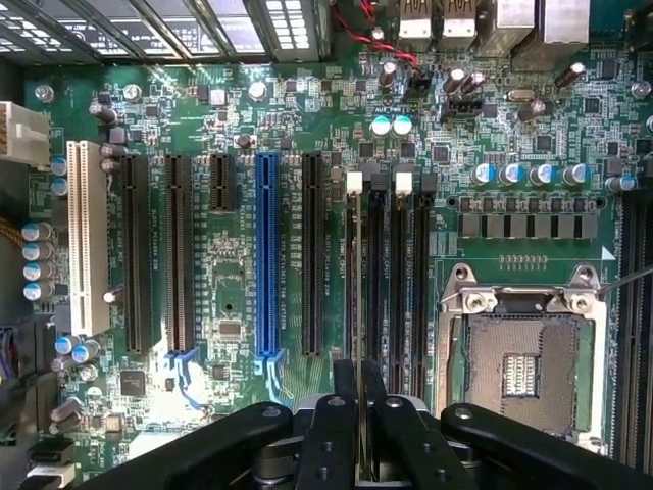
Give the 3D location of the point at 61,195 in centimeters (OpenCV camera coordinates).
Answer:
(-12.0, -2.5, 18.1)

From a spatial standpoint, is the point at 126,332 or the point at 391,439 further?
the point at 126,332

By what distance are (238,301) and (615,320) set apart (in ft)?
0.57

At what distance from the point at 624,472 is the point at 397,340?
0.363ft

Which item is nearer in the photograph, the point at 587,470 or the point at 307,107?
the point at 587,470

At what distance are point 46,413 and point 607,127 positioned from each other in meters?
0.29

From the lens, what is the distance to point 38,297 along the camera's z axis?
0.596ft

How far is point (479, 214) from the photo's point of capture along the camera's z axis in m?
0.18

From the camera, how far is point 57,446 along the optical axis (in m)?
0.19

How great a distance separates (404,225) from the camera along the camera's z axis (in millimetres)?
180

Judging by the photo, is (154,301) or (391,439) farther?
(154,301)

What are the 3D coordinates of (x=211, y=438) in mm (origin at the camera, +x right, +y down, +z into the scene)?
(-25, 41, 88)

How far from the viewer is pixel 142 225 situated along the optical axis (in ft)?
0.60

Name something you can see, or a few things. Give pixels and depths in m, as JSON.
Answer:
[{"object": "ram", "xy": [357, 307], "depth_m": 0.183}, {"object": "motherboard", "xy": [235, 265], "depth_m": 0.188}, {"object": "white clips", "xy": [353, 182], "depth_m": 0.167}]

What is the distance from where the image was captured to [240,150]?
0.18m

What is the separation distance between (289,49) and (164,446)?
0.502ft

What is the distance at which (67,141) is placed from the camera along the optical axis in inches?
6.75

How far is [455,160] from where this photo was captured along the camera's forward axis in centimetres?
18.1
